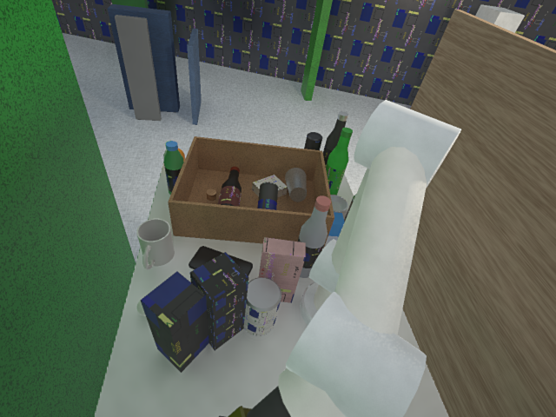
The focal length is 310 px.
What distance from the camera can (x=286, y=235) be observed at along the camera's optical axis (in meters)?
0.794

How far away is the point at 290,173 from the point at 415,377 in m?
0.731

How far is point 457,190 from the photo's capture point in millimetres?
810

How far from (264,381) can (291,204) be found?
50.2 centimetres

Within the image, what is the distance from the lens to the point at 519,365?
633 millimetres

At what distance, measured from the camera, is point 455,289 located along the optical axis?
2.659ft

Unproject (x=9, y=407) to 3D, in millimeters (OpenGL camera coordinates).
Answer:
(-531, -393, -605)

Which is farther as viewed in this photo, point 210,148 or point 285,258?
point 210,148

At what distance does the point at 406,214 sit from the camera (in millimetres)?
335

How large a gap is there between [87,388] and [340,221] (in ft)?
3.049

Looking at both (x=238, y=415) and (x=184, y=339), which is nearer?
(x=238, y=415)

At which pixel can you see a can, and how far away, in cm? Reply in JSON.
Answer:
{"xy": [261, 306], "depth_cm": 56.5}

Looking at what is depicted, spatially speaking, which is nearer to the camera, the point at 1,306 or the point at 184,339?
the point at 184,339

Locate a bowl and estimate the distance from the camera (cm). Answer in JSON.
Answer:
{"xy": [339, 203], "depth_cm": 96.8}

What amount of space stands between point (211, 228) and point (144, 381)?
1.160ft

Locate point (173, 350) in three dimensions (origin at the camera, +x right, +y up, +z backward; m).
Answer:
(-0.174, -0.236, -0.507)

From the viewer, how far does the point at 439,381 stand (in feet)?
2.845

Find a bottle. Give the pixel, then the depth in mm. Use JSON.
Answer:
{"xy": [172, 164], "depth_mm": 825}

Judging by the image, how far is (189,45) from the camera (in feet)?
7.053

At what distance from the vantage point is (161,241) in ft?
2.215
